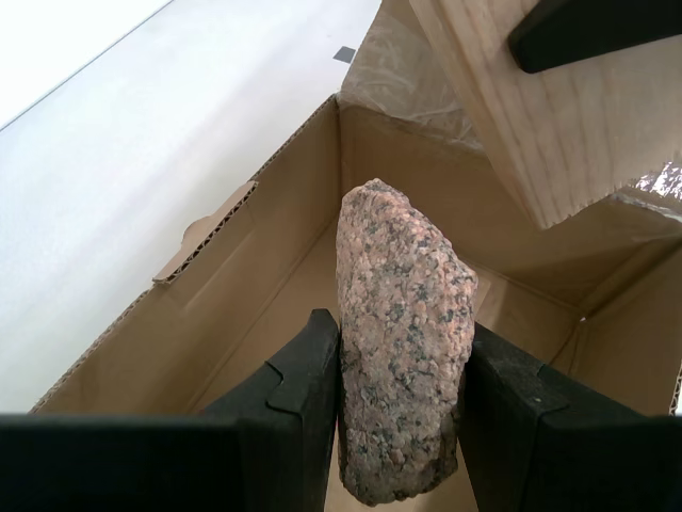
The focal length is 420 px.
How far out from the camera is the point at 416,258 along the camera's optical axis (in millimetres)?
85

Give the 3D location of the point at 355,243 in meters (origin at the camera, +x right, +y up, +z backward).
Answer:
(0.001, 0.004, -0.097)

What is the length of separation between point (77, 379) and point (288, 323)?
0.134m

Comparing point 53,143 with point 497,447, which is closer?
point 497,447

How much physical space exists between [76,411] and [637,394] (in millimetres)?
235

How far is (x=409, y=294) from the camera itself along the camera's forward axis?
0.277 ft

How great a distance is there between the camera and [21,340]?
0.274 m

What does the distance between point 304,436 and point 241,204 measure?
139mm

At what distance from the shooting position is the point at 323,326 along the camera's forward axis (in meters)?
0.093

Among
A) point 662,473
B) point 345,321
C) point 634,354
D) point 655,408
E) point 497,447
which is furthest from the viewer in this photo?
point 634,354

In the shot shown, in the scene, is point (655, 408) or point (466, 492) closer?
point (655, 408)

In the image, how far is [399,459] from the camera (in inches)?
3.25

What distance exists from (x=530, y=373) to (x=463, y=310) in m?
0.017

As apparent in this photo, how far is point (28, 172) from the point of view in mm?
347

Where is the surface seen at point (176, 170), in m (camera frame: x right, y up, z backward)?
(-0.144, 0.077, -0.350)

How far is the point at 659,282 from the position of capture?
20.7 cm

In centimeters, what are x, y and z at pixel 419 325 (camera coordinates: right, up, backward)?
(1.4, -1.2, -8.2)

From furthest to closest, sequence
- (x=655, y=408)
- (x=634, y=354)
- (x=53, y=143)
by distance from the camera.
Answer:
(x=53, y=143)
(x=634, y=354)
(x=655, y=408)

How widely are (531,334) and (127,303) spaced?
0.273 m

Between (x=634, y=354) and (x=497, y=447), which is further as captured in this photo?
(x=634, y=354)

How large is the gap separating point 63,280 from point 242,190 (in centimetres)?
19.2

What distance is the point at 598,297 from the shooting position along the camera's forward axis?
26.1 cm

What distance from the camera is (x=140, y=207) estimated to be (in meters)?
0.330
